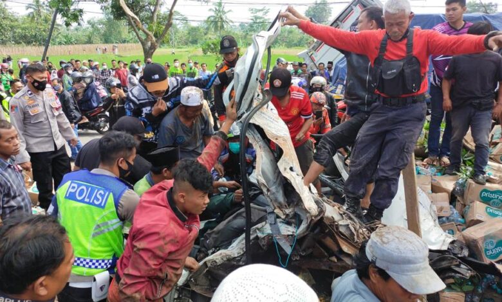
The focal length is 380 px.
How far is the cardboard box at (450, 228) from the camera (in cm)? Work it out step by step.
Opposite edges: (442, 228), (458, 228)
Actual span ~ 16.2 cm
Span in the image = 458 - 442 = 16 px
Distance = focal length * actual span / span in the image = 380 * 16.2 / 16 = 384.8 cm
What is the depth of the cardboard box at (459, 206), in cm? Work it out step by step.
Opposite edges: (457, 197), (463, 216)
Actual span ~ 22.9 cm
Span in the image = sqrt((463 - 457)**2 + (216 - 197)**2) = 20 px
Distance = focal length * actual span / span in the image = 380 * 22.9 / 20 = 435.1 cm
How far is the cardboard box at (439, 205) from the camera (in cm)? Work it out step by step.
Opposite edges: (439, 192), (439, 216)
Actual span ~ 26.7 cm
Span in the image = 216 - 192 = 24 px
Distance = focal length * actual span / span in the image = 380 * 26.7 / 24 = 422.8 cm
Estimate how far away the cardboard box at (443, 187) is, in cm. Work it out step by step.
Opposite edges: (431, 177), (458, 177)
Actual span ~ 32.6 cm
Span in the image = 458 - 431 = 27 px
Distance = focal length * actual span / span in the image = 380 * 32.6 / 27 = 458.8 cm
